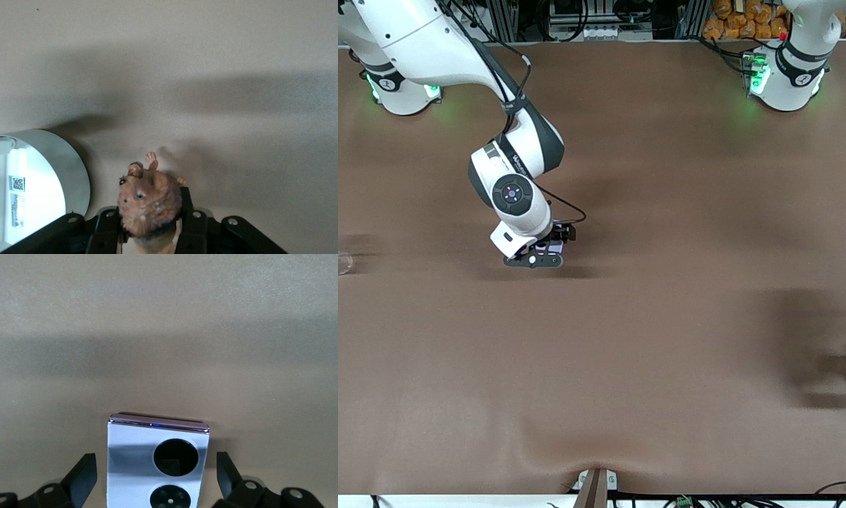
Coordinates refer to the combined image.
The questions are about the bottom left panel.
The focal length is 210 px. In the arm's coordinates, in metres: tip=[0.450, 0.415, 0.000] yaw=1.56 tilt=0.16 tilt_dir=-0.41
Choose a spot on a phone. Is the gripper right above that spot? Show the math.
Phone: at (156, 461)
Where the gripper would land: (156, 456)
Gap right in the picture ≈ 0.002 m
Gap up in the picture ≈ 0.009 m (measured parallel to the ground, though from here the point appears below the landing spot)
Picture right, in the arm's axes = (cos(yaw), sin(yaw)) = (cos(1.56), sin(1.56)) = (0.011, 1.000)
Picture up, in the arm's axes = (-sin(yaw), cos(yaw)) = (-1.000, 0.011)
Move = gap right · picture right + gap up · picture up = 0.002 · (0.011, 1.000) + 0.009 · (-1.000, 0.011) = (-0.009, 0.002) m
Goal = tip + move = (0.450, 0.415) + (-0.009, 0.002) = (0.441, 0.417) m
Length of the move = √((-0.009)² + 0.002²) = 0.009 m
Lined up (within 0.02 m)? 0.009 < 0.02, so yes
